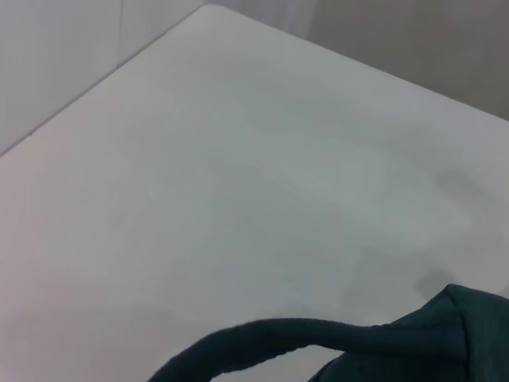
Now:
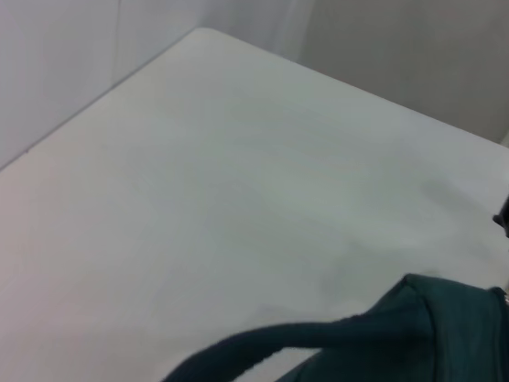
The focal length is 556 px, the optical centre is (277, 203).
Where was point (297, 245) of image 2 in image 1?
[309, 232]
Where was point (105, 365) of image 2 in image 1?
[112, 359]
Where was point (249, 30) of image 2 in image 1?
[258, 7]
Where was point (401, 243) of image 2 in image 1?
[416, 230]
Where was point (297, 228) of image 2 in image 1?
[308, 215]
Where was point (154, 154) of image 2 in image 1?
[161, 137]
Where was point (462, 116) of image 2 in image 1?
[476, 95]
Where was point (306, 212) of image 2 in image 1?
[318, 198]
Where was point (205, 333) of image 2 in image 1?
[215, 326]
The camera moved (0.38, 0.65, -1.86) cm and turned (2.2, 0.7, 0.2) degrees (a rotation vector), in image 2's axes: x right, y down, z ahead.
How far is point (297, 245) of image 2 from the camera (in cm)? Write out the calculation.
Same point in image 1: (309, 232)
Lens distortion: small
Corrected for the turn = (309, 232) rotated by (-2.2, -0.7, -0.2) degrees = (302, 253)
Disparity in y = 253 - 245 = 8 px, too small to triangulate
Depth by eye: about 51.5 cm
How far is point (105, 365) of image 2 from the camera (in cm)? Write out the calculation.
Same point in image 1: (112, 359)
Lens distortion: small
Corrected for the turn = (112, 359) rotated by (-2.2, -0.7, -0.2) degrees = (103, 384)
Disparity in y = 384 - 365 = 19 px
Pixels from centre = 384 - 203 = 181 px
Depth = (focal length * move down - pixels from centre * move ahead) / disparity = (556 * 0.65 - 181 * (-1.86)) / 19 = (361.4 - (-336.66)) / 19 = 698.06 / 19 = 36.7 cm
